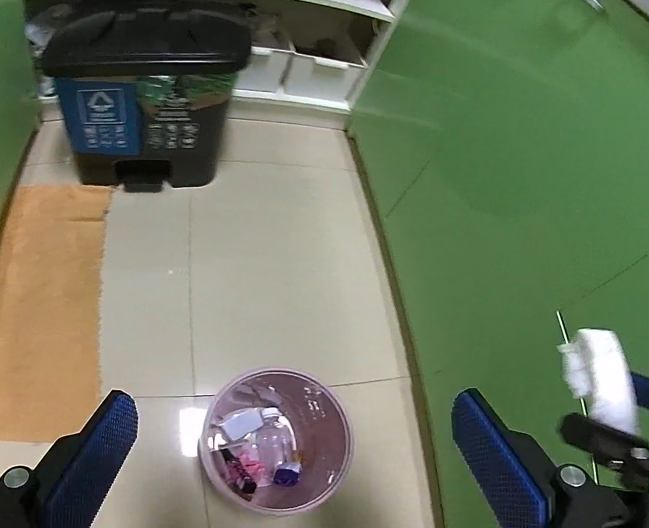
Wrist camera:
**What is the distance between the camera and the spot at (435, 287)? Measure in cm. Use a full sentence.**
Relative to the camera, the spot at (435, 287) sits at a depth of 73.4 cm.

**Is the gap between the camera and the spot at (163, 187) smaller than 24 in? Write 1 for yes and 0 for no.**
0

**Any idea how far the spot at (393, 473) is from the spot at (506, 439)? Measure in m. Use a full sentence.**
Taking depth into account, the spot at (393, 473) and the spot at (506, 439) are 0.720 m apart.

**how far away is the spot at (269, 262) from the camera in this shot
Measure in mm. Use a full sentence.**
The z-distance from the camera to the spot at (269, 262) is 836 mm.

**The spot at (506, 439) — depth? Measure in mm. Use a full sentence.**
The estimated depth of the spot at (506, 439) from the camera is 80 mm.

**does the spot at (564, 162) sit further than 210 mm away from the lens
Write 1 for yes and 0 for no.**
1

